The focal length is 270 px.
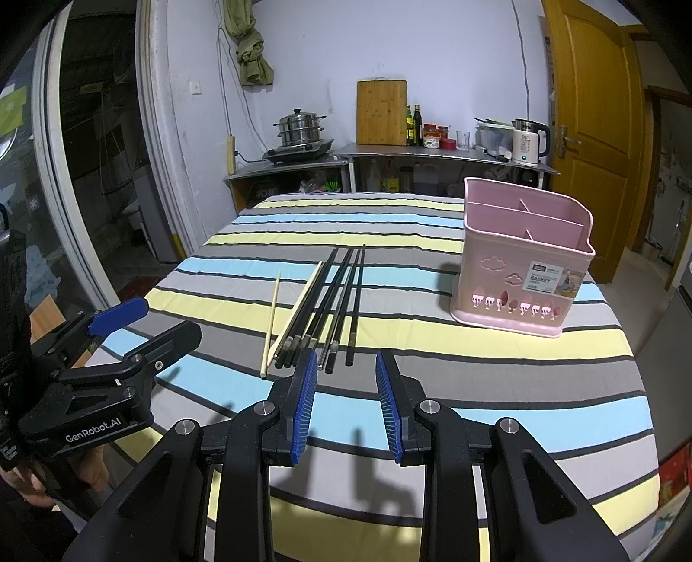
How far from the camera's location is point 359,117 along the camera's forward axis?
143.0 cm

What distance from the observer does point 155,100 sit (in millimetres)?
809

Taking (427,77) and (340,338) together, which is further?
(427,77)

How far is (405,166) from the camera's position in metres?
1.479

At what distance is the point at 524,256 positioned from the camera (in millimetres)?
207

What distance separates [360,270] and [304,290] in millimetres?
86

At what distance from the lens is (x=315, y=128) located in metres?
1.327

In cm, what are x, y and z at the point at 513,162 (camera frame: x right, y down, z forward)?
(83.7, -63.0, 100.6)

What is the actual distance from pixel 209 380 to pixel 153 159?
1444 mm

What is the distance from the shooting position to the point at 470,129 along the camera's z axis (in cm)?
131.0

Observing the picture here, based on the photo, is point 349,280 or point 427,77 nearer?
point 349,280

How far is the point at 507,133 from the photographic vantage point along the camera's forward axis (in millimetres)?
1074

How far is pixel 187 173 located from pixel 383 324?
4.442ft

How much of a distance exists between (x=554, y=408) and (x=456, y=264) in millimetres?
252

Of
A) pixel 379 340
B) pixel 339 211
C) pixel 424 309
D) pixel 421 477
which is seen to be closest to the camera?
pixel 421 477

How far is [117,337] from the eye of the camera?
0.305m

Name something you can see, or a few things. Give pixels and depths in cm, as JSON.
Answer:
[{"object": "chopsticks", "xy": [322, 311], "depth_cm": 31.6}, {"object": "striped cloth", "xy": [476, 380], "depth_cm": 21.5}, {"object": "pink basket", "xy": [523, 268], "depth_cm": 21.4}]

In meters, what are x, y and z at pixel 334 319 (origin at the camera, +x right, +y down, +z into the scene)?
(-0.010, 0.033, 0.303)
